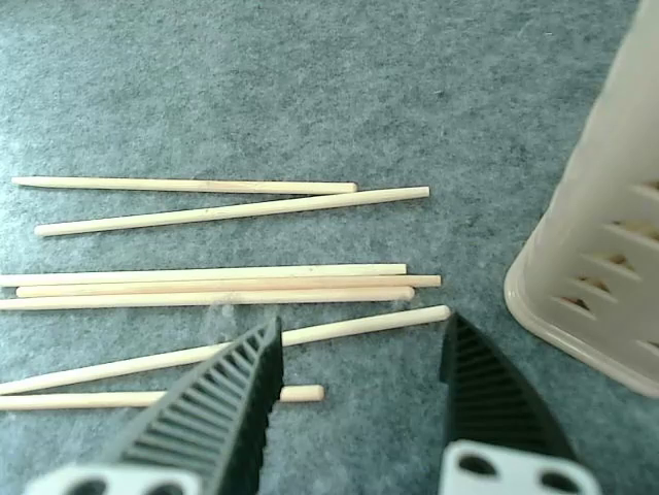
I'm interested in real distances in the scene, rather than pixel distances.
From pixel (138, 238) to pixel (532, 416) it is 0.174m.
From pixel (201, 19) to pixel (503, 91) it is 0.167m.
From pixel (20, 415) to pixel (210, 192) it is 0.117m.
From the viewpoint of this photo, pixel (201, 19) is 0.259m away.
The scene depth at pixel (503, 91) is 0.208m.
Pixel (20, 415) appears at a camera distance of 0.182m.
Pixel (532, 416) is at a depth of 0.086m.
Pixel (37, 248) lies at roughly 0.213m from the camera.
